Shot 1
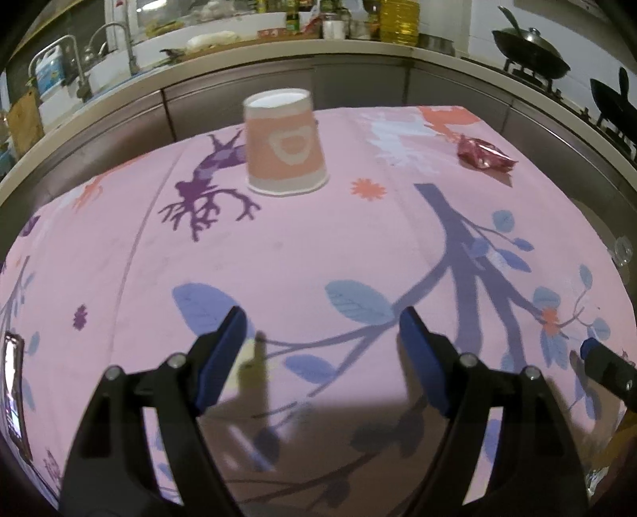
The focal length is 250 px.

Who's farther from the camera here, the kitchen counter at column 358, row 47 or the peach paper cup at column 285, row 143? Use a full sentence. Between the kitchen counter at column 358, row 47 and the peach paper cup at column 285, row 143, the greater distance from the camera belongs to the kitchen counter.
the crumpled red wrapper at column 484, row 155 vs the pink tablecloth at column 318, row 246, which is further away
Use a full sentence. Of the crumpled red wrapper at column 484, row 155 and the pink tablecloth at column 318, row 246, the one sitting further away is the crumpled red wrapper.
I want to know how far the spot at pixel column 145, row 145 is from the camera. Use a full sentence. The spot at pixel column 145, row 145 lies at roughly 0.411 m from the camera.
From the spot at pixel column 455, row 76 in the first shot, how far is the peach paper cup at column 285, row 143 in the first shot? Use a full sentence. The peach paper cup at column 285, row 143 in the first shot lies at a distance from the spot at pixel column 455, row 76 in the first shot of about 0.714 m.
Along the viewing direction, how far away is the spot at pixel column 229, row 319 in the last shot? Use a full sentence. The image puts the spot at pixel column 229, row 319 in the last shot at a depth of 0.101 m.
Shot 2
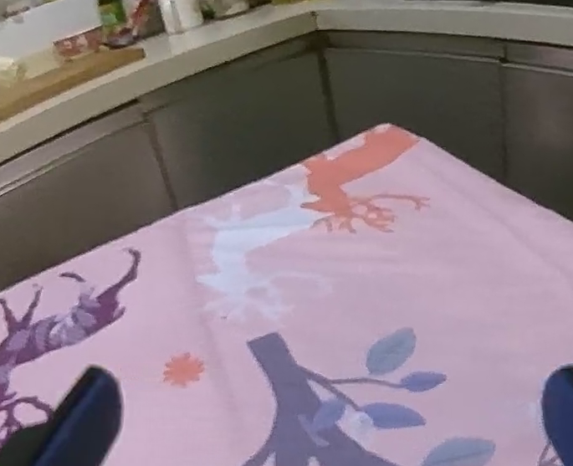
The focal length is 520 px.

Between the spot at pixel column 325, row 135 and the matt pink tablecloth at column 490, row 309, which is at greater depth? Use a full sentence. As for the spot at pixel column 325, row 135 and the matt pink tablecloth at column 490, row 309, the farther away is the spot at pixel column 325, row 135.
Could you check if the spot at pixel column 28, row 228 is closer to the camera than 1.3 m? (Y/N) Y
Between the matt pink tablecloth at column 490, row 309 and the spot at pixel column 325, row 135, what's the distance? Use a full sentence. Going straight from the matt pink tablecloth at column 490, row 309 to the spot at pixel column 325, row 135 covers 0.742 m.
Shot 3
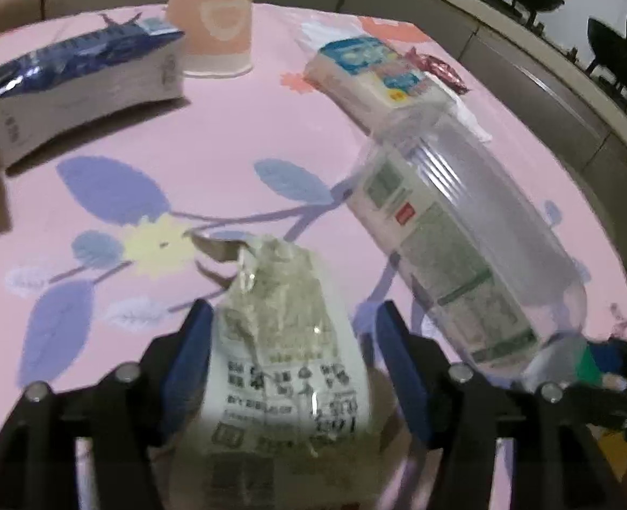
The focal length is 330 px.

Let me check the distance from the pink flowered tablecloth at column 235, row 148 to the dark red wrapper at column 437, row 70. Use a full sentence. The distance from the pink flowered tablecloth at column 235, row 148 to the dark red wrapper at column 437, row 70 is 0.242 m.
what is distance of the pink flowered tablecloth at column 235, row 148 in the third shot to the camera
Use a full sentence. The pink flowered tablecloth at column 235, row 148 in the third shot is at a depth of 0.177 m.
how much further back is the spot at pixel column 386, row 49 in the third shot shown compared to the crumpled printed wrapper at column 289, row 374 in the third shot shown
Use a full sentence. The range offset of the spot at pixel column 386, row 49 in the third shot shown beyond the crumpled printed wrapper at column 289, row 374 in the third shot shown is 0.119 m.
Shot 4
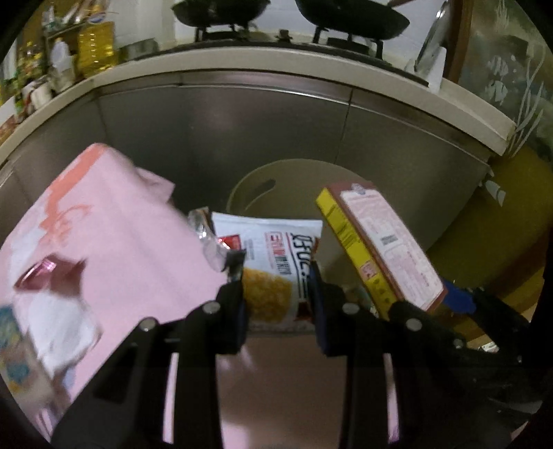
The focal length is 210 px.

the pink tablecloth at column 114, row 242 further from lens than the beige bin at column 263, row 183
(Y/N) N
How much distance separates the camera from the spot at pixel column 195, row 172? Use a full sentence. From the look of it, the spot at pixel column 195, row 172 is 0.564 m from the camera.
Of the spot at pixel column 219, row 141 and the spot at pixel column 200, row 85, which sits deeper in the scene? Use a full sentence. From the camera's viewpoint, the farther of the spot at pixel column 219, row 141 and the spot at pixel column 200, row 85 is the spot at pixel column 219, row 141.
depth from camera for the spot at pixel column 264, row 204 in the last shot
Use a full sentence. The spot at pixel column 264, row 204 in the last shot is at a depth of 0.342 m.
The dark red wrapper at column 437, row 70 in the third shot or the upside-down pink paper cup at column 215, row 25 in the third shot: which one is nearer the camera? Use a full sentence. Comparing the dark red wrapper at column 437, row 70 in the third shot and the upside-down pink paper cup at column 215, row 25 in the third shot, the smaller distance from the camera belongs to the upside-down pink paper cup.
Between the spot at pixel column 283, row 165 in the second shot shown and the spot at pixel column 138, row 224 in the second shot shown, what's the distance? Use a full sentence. Taking depth into account, the spot at pixel column 283, row 165 in the second shot shown and the spot at pixel column 138, row 224 in the second shot shown are 0.309 m apart.
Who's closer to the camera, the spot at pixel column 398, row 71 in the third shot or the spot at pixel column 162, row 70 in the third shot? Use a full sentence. Comparing the spot at pixel column 398, row 71 in the third shot with the spot at pixel column 162, row 70 in the third shot, the nearer to the camera is the spot at pixel column 162, row 70 in the third shot.
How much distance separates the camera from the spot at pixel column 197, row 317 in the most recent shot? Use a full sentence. Relative to the camera, the spot at pixel column 197, row 317 in the most recent shot sits at a depth of 0.070 m.
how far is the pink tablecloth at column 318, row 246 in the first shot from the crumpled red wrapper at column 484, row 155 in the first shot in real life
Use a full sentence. The crumpled red wrapper at column 484, row 155 in the first shot and the pink tablecloth at column 318, row 246 in the first shot are 0.225 m apart.
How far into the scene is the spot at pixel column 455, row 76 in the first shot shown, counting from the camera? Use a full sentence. The distance from the camera to the spot at pixel column 455, row 76 in the first shot shown comes out to 0.521 m.
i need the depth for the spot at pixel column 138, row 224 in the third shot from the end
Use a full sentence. The image puts the spot at pixel column 138, row 224 in the third shot from the end at a depth of 0.811 m.
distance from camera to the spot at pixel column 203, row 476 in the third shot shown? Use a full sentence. The camera sees the spot at pixel column 203, row 476 in the third shot shown at a depth of 0.084 m.
